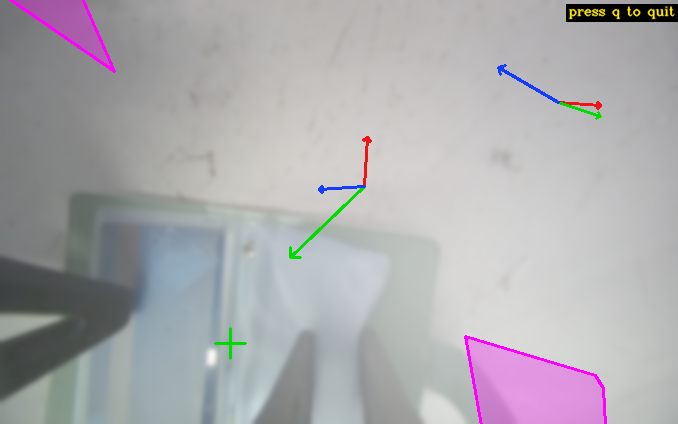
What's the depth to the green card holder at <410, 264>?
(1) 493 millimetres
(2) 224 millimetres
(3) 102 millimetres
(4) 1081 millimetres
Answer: (3)
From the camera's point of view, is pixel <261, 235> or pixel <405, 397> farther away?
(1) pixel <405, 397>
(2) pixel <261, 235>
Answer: (2)
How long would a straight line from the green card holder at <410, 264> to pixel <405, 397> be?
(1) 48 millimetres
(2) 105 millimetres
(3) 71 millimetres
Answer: (1)
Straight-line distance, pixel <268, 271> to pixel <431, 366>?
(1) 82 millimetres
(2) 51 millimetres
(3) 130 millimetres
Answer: (1)
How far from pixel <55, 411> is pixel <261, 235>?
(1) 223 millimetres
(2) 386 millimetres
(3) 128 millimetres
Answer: (3)
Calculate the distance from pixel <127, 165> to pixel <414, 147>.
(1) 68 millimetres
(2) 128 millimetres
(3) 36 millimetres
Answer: (2)
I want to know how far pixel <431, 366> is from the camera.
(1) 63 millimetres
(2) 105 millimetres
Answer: (2)
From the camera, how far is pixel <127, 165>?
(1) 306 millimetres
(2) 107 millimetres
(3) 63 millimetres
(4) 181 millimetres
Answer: (2)
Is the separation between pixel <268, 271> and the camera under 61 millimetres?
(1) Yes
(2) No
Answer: (2)
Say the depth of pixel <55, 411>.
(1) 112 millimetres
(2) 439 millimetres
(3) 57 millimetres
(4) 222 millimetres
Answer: (1)
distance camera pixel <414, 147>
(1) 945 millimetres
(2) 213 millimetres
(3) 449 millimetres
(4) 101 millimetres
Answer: (4)
